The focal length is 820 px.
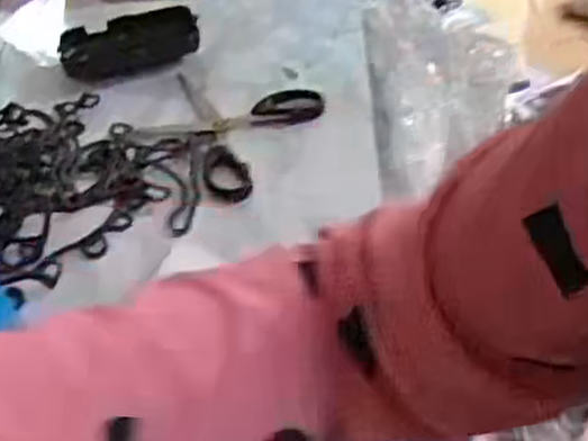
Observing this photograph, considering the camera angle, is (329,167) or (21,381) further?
(329,167)

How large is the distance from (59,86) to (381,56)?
13.19 inches

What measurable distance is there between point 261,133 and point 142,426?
302mm

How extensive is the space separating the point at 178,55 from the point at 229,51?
0.136 ft

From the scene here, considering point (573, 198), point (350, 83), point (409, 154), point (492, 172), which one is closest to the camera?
point (573, 198)

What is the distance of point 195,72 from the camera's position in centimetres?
63.5

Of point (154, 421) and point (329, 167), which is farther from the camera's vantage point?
point (329, 167)

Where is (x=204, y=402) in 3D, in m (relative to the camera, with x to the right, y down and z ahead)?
(-0.034, 0.070, 0.316)

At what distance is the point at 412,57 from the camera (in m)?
0.881

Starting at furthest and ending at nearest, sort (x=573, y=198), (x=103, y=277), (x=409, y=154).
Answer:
(x=409, y=154) > (x=103, y=277) > (x=573, y=198)

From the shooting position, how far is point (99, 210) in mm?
540

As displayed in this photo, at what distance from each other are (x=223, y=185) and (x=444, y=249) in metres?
0.268

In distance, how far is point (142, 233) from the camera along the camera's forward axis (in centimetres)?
52.1

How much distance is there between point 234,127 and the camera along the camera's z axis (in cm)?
58.0

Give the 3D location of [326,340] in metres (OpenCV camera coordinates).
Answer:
(0.013, 0.046, 0.321)

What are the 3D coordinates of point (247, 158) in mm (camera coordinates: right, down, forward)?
(-31, -42, 552)

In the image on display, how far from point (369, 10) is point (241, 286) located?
54.4 centimetres

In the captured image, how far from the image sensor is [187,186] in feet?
1.768

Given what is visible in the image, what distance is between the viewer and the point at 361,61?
24.78 inches

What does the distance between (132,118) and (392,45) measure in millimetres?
359

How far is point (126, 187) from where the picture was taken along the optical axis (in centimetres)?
54.2

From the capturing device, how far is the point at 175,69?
2.125 feet
